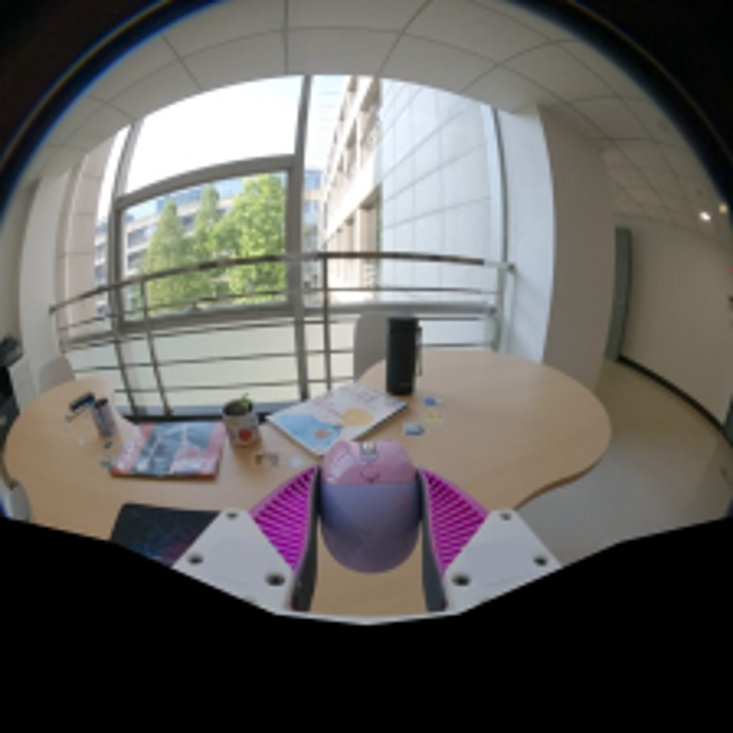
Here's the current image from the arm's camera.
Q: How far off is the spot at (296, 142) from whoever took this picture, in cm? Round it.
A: 141 cm
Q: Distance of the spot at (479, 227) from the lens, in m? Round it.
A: 2.24 m
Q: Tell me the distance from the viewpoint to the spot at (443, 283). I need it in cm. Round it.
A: 218 cm
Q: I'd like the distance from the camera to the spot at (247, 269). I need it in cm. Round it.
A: 166 cm
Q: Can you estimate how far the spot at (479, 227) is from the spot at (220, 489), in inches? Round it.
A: 105 in
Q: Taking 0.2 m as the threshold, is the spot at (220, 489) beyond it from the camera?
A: yes
